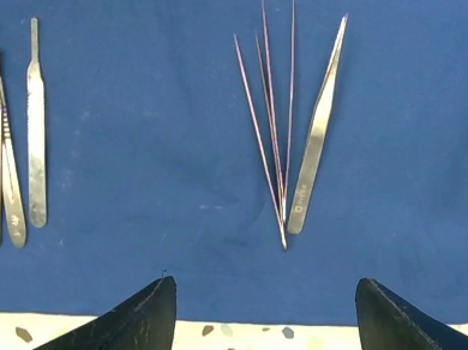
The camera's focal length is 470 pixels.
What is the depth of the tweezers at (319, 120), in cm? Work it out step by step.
True span ≈ 13.3 cm
Opposite edges: (293, 234), (344, 16)
Apparent span = √((344 - 293)² + (234 - 16)²) = 224 px
Distance = focal length · true span / apparent span = 470 · 13.3 / 224 = 27.9 cm
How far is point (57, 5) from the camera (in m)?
0.267
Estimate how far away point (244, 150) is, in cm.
28.9
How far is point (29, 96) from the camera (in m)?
0.280
